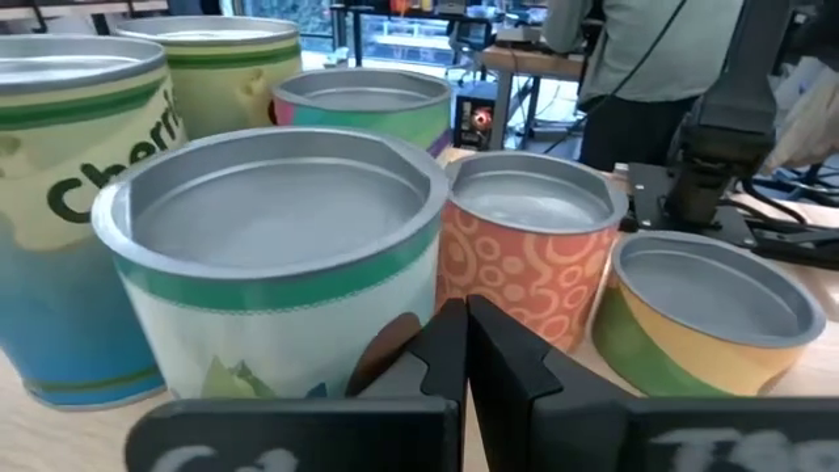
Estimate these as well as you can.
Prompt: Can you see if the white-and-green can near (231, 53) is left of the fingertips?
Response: Yes.

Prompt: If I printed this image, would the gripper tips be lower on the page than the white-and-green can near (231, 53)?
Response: Yes.

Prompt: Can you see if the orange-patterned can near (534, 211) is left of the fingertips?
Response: No.

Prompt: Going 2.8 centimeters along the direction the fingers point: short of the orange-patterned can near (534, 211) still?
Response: Yes.

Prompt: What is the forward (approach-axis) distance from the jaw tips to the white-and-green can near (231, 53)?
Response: Roughly 3 inches.

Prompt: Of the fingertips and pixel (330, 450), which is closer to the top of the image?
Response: The fingertips.

